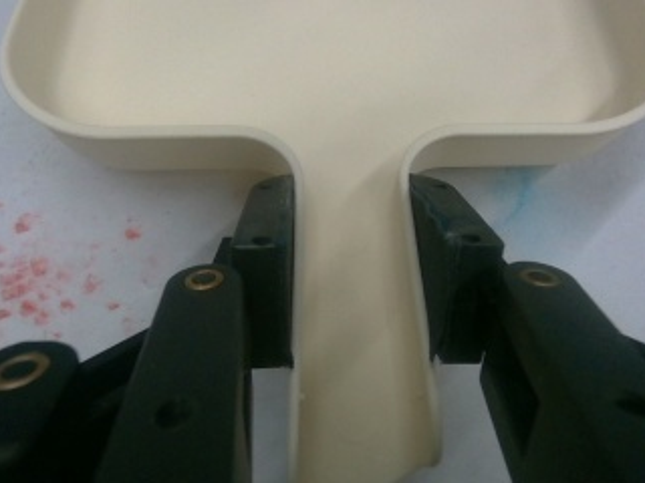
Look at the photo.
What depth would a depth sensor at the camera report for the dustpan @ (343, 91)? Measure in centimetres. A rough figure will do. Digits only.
12

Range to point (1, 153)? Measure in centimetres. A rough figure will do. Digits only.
14

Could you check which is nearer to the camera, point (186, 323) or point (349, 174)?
point (186, 323)

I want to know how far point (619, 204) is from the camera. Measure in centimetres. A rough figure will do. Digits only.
13

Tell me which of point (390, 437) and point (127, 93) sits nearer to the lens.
point (390, 437)

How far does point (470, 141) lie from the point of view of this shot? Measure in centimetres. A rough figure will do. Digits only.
10

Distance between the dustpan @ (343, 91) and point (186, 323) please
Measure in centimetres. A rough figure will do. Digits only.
8

